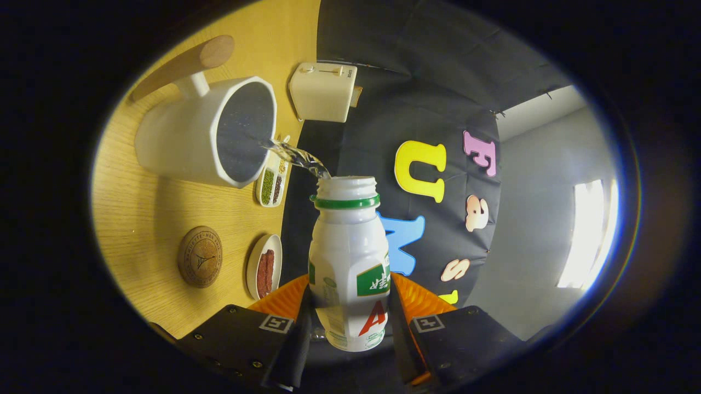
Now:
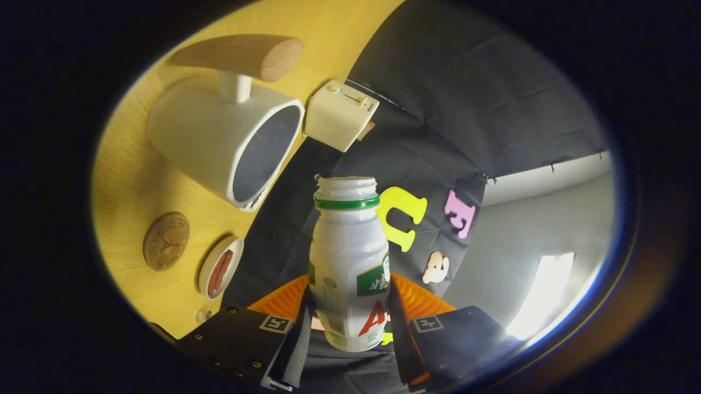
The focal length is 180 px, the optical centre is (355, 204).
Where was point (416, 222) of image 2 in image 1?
[441, 169]
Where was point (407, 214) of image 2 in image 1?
[429, 164]
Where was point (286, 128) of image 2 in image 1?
[264, 108]
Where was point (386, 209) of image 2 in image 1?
[407, 164]
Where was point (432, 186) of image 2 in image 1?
[445, 131]
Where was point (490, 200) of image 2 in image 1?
[508, 132]
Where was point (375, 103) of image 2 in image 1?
[353, 68]
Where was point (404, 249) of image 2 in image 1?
[438, 200]
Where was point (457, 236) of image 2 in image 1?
[486, 175]
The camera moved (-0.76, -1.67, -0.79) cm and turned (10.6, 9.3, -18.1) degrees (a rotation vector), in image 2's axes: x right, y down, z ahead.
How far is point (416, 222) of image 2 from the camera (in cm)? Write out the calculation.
Match in image 1: (441, 169)
Lens distortion: too large to triangulate
Estimated depth: about 103.9 cm
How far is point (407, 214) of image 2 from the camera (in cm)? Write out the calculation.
Match in image 1: (429, 164)
Lens distortion: too large to triangulate
Estimated depth: about 102.0 cm
